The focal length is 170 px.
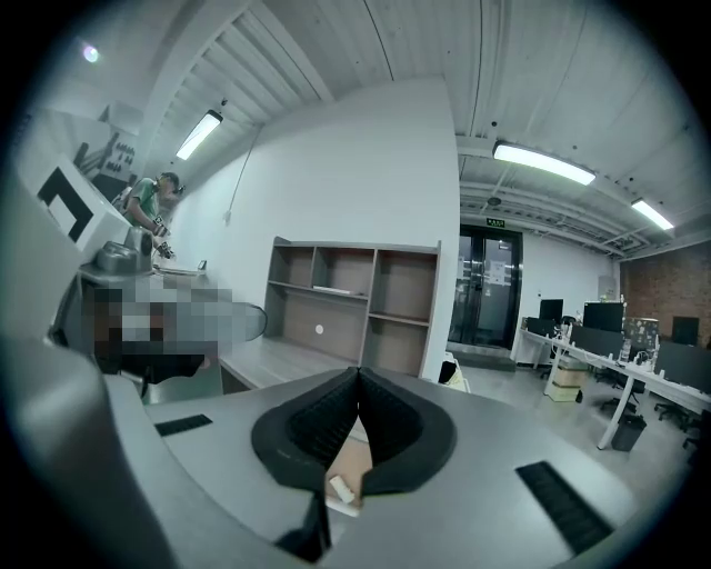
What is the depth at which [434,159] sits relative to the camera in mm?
728

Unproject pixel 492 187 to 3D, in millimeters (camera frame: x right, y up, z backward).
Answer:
(1820, 1351, -1731)

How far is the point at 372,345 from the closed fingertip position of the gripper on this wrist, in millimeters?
729

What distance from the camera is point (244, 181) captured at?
1293 mm

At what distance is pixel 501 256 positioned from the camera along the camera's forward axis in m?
2.79

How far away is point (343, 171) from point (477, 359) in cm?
355.0

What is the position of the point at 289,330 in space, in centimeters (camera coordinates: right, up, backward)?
(-43.2, -27.6, -97.5)

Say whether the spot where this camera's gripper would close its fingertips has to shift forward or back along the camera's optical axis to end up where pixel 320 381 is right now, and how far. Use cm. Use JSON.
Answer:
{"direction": "back", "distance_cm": 2.3}

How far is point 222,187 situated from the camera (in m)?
1.47

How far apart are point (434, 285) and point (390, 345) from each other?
0.35 meters

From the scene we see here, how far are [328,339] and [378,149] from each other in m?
1.15

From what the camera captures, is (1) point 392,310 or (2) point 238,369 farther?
(1) point 392,310

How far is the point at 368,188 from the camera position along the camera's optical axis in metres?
0.85

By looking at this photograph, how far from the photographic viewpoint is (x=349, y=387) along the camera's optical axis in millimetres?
91

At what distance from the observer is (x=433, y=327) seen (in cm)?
70.3

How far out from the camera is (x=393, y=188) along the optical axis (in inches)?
31.41

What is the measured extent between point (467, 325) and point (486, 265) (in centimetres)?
128.2

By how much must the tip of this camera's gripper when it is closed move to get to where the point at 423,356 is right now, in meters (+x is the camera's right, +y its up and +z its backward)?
(0.257, -0.218, -0.492)

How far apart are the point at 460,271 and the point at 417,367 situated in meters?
3.06

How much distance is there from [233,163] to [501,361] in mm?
5088

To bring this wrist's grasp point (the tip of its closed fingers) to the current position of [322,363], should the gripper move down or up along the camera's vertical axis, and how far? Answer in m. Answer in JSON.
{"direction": "down", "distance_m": 0.310}

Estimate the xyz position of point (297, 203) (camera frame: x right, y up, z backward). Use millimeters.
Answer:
(-413, 548, -1015)

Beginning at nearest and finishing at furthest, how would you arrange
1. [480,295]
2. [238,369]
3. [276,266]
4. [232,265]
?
[238,369]
[276,266]
[232,265]
[480,295]

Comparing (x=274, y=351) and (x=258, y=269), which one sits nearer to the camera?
(x=274, y=351)

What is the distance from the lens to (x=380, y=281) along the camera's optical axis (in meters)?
0.79

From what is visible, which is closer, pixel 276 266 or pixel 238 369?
pixel 238 369

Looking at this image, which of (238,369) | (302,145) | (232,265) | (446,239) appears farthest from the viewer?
(232,265)
